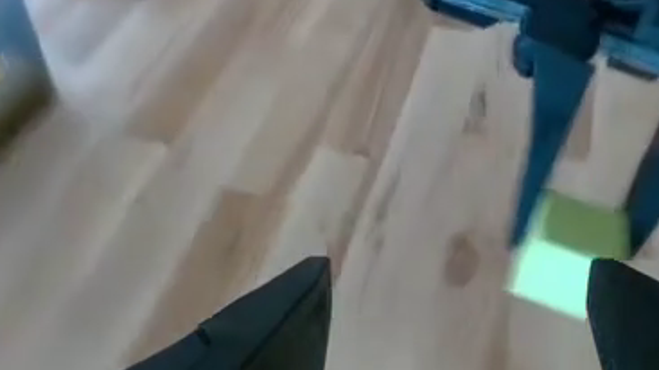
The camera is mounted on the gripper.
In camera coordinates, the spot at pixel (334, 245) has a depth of 0.34m.
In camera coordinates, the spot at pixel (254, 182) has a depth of 0.37m.
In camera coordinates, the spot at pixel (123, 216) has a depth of 0.36m.
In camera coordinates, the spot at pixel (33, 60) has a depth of 0.38m.
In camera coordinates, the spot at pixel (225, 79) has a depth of 0.42m.
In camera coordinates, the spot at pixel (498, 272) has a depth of 0.32m.
